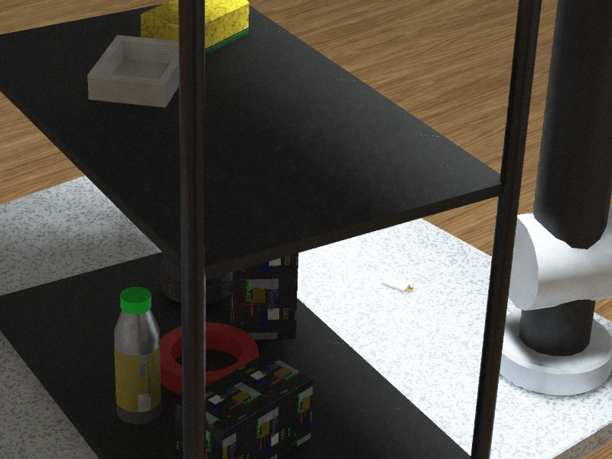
<question>depth of the bottle at 137,359
A: 8.4 ft
B: 5.0 ft</question>
<answer>B</answer>
<question>Measured from the camera, is the box at 255,411 farther than the plug at 396,284?
A: No
B: Yes</question>
<answer>A</answer>
<question>Please report the distance between the lens and the tray at 136,72.
A: 5.0 ft
B: 1.8 ft
C: 1.1 ft
D: 3.0 ft</question>
<answer>A</answer>
<question>I want to know how far pixel 353,398 is from the camera.
A: 2.5 ft
B: 1.2 ft
C: 5.3 ft
D: 0.5 ft</question>
<answer>C</answer>
<question>Judging by depth only, is pixel 249,445 nearer to the viewer than pixel 327,338?
A: Yes
B: No</question>
<answer>A</answer>
<question>Which is nearer to us in this shot, pixel 301,318 or pixel 351,153?
A: pixel 351,153
B: pixel 301,318</question>
<answer>A</answer>
